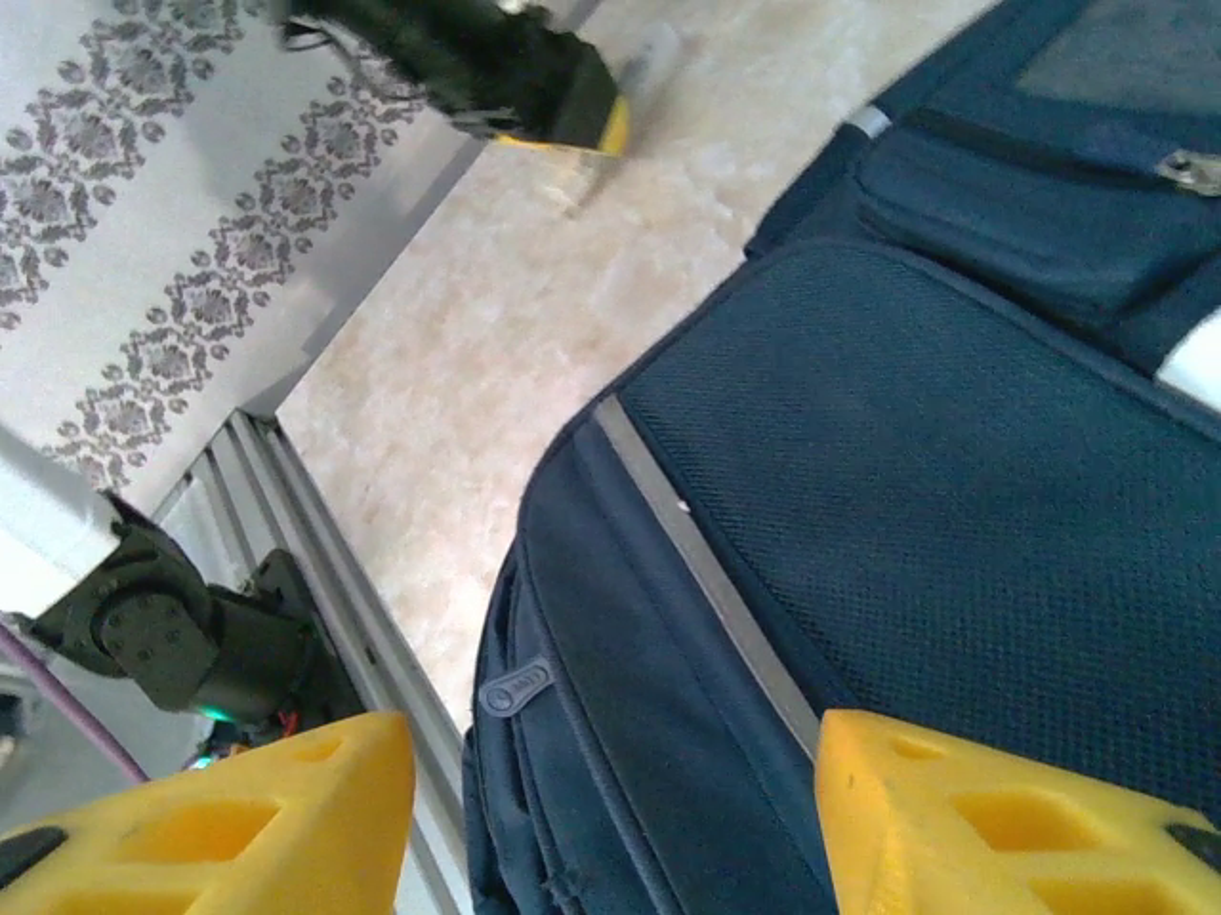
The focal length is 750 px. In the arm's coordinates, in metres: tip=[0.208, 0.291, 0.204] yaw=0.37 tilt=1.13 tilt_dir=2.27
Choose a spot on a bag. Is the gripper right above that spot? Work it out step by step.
Bag: at (901, 487)
Where the gripper would land: (872, 832)
Offset right in the image ~ 0.023 m
Offset up in the image ~ 0.080 m
Image right, in the arm's axes = (cos(yaw), sin(yaw)) = (cos(0.37), sin(0.37)) = (0.932, 0.362)
Image up, in the arm's axes = (-sin(yaw), cos(yaw)) = (-0.362, 0.932)
Move = offset right * image right + offset up * image up = 0.023 * (0.932, 0.362) + 0.080 * (-0.362, 0.932) = (-0.008, 0.083) m
Target = tip + move = (0.208, 0.291) + (-0.008, 0.083) = (0.200, 0.374) m
Length of the move = sqrt((-0.008)**2 + 0.083**2) = 0.083 m
Lined up (within 0.02 m)? 0.083 >= 0.02, so no
